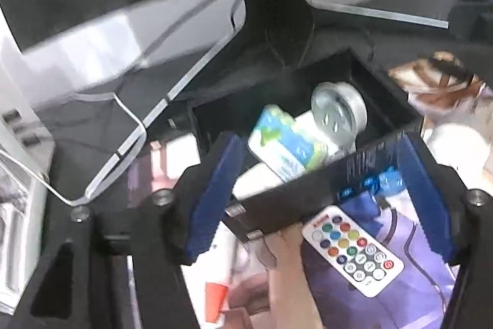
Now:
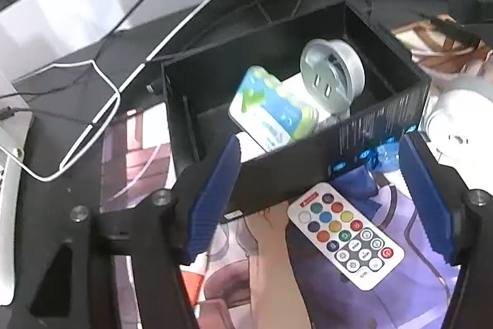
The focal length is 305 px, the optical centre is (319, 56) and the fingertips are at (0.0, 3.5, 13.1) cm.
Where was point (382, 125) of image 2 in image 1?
[382, 156]
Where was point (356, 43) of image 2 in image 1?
[359, 85]
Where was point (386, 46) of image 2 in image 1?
[385, 89]
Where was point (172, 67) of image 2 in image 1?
[198, 109]
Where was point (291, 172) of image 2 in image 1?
[304, 197]
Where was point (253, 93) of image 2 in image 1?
[271, 130]
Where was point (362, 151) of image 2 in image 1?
[366, 178]
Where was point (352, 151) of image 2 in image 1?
[357, 179]
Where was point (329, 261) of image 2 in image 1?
[339, 272]
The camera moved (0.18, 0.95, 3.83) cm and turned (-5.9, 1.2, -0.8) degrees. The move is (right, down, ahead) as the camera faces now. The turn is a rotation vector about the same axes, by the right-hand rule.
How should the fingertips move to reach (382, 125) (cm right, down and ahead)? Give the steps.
In image 1: (382, 156)
Lens distortion: small
With the camera's turn undone = (382, 156) rotated by (5.9, -1.2, 0.8) degrees = (373, 123)
Disparity in x = 373 - 382 = -9 px, too small to triangulate
Estimated depth ≈ 20.2 cm
Right of the camera ≈ 4.3 cm
Down from the camera ≈ 4.7 cm
From the fingertips = (right, down, depth) - fingertips = (4.3, 4.7, 20.2) - (0.0, 3.5, 13.1) = (4.3, 1.2, 7.1) cm
Would the fingertips close on that exact spot? no
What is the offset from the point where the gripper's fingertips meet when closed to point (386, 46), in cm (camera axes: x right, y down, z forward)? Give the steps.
In image 1: (385, 89)
Lens distortion: too large to triangulate
Estimated depth ≈ 23.1 cm
Right of the camera = (x - centre x) · depth / focal length = (386 - 319) · 23.1 / 305 = 5.1 cm
Down from the camera = (y - centre y) · depth / focal length = (46 - 56) · 23.1 / 305 = -0.8 cm
From the fingertips = (right, down, depth) - fingertips = (5.1, -0.8, 23.1) - (0.0, 3.5, 13.1) = (5.1, -4.3, 10.0) cm
Would the fingertips close on that exact spot? no
